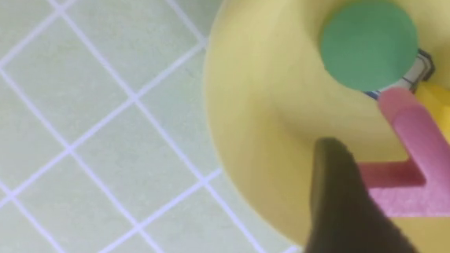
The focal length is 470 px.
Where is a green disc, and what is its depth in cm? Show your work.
Position in the image: (367, 43)
Endpoints: (334, 78), (403, 9)
Size in pixels = √((403 − 334)² + (78 − 9)²) = 98 px
Actual size ≈ 3.7 cm
Distance = focal length × actual size / size in pixels = 470 × 3.7 / 98 = 17.7 cm
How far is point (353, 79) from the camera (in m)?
0.186
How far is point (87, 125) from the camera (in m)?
0.221
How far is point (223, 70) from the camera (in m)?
0.176
